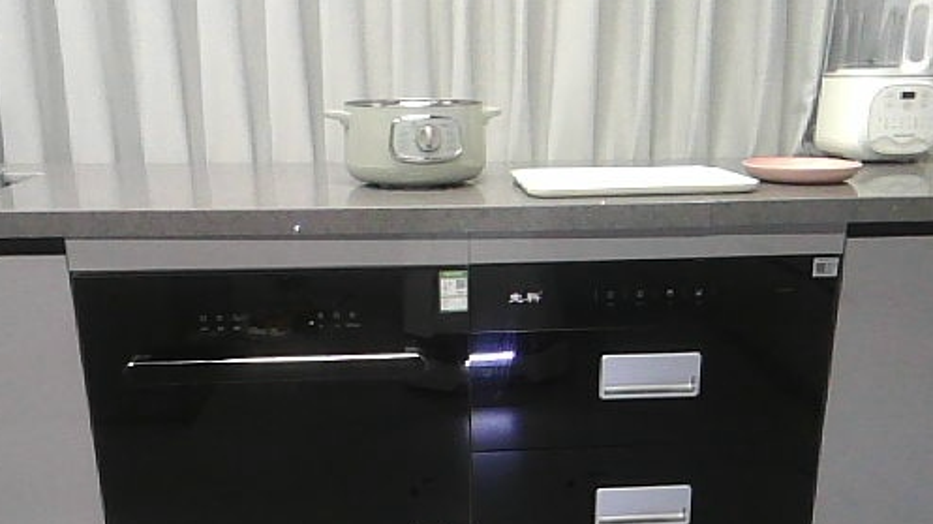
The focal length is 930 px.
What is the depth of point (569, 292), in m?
1.448
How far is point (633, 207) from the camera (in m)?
1.400
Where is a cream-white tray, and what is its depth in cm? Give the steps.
Location: (633, 179)
Edges: (515, 183), (755, 180)
Span in pixels = √((755 - 515)² + (183 - 180)²) = 240 px
Actual span ≈ 39.1 cm
Depth = focal length × actual span / span in pixels = 930 × 39.1 / 240 = 151.5 cm
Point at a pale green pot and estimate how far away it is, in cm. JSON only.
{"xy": [415, 141], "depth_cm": 149.9}
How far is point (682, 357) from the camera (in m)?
1.502
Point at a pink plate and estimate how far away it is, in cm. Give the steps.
Location: (800, 168)
Edges: (746, 170), (856, 170)
Span in pixels = 856 - 746 = 110 px
Actual span ≈ 17.8 cm
Depth = focal length × actual span / span in pixels = 930 × 17.8 / 110 = 150.5 cm
